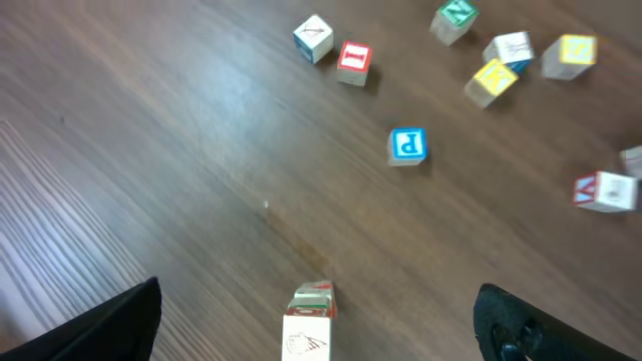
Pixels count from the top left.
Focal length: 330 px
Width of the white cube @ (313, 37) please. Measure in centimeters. 3.8cm
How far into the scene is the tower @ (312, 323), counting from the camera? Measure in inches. 8.0in
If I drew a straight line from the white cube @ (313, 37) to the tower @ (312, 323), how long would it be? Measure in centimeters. 27.2cm
